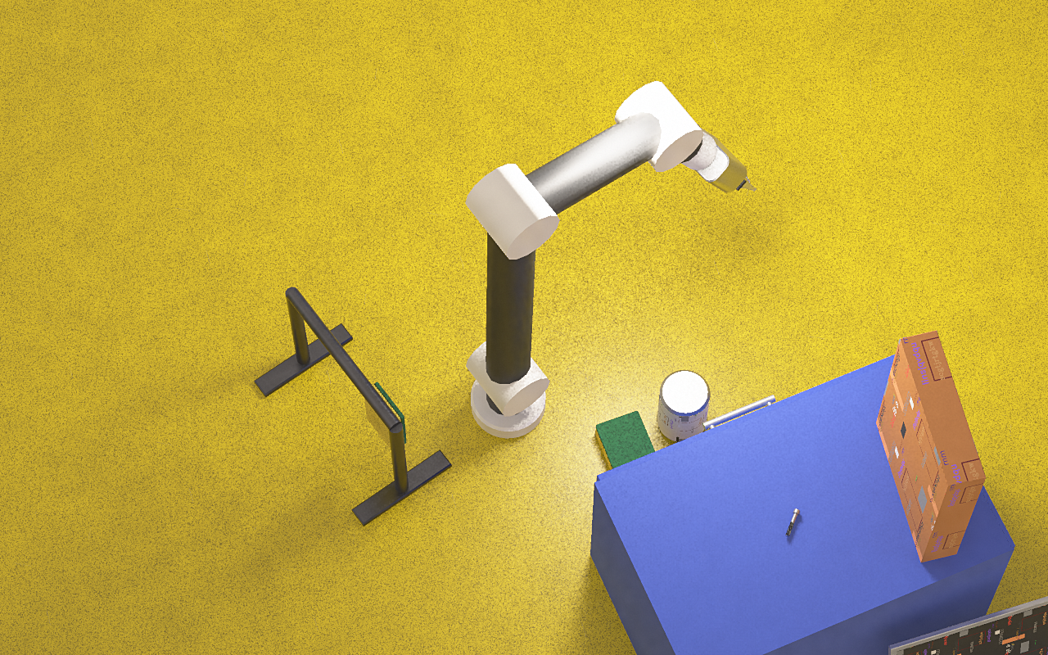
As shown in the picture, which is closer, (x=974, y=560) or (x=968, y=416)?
(x=974, y=560)

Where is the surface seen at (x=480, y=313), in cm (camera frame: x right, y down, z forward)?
(-6.6, -2.1, 458.3)

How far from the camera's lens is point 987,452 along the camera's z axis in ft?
14.733

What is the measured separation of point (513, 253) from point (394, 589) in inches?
27.57

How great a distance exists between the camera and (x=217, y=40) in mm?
4776

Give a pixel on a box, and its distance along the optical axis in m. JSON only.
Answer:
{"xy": [929, 446], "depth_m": 3.893}

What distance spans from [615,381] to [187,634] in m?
0.742

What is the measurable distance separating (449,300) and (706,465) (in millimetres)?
608

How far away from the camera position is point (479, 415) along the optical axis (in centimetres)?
447.9

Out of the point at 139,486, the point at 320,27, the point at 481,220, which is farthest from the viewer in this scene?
the point at 320,27

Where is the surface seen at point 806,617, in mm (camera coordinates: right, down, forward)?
(382, 392, 4076)

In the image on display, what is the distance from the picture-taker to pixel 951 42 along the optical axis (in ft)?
15.659

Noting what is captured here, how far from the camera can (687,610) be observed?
408.1 centimetres

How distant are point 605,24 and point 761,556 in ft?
3.469

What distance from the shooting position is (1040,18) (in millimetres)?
4790

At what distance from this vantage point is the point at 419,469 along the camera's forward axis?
4.468 metres

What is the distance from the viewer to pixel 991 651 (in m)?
4.225

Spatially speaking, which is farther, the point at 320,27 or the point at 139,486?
the point at 320,27
